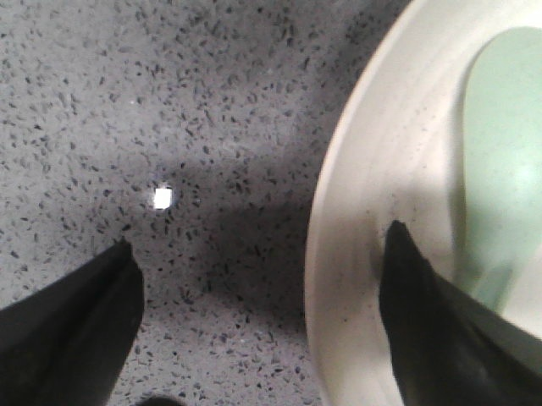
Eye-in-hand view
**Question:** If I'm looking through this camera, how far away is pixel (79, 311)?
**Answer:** 0.081 m

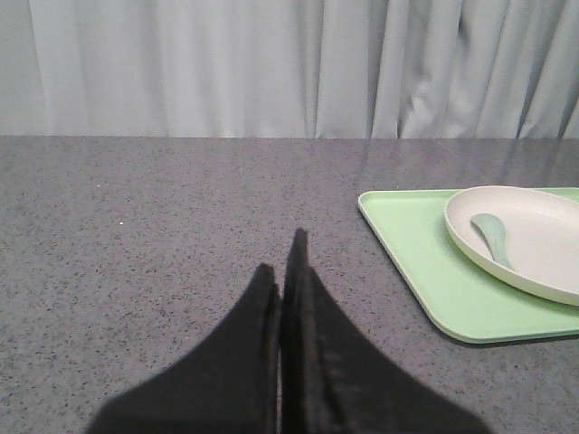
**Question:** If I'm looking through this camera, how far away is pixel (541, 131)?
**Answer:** 0.895 m

